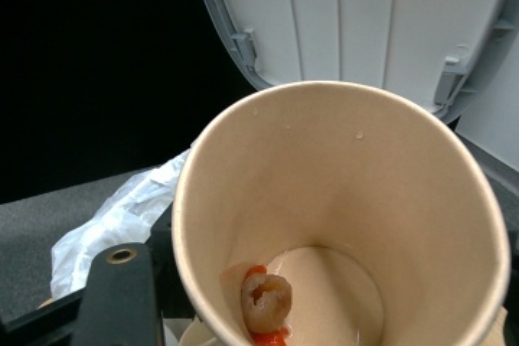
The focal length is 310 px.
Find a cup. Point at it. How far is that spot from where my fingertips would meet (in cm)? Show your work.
Where the fingertips would meet: pixel (313, 196), depth ≈ 11.2 cm
Cup: pixel (345, 180), depth ≈ 13.5 cm
Ahead = object depth - fingertip depth = 13.5 - 11.2 = 2.3 cm
Right of the fingertips ≈ 1.6 cm
Down from the fingertips ≈ -0.5 cm
Straight-line distance = √(ahead² + right² + down²) = √(2.3² + 1.6² + (-0.5)²) = 2.8 cm
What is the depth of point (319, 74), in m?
0.237
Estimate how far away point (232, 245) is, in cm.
11.3
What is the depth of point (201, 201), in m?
0.082
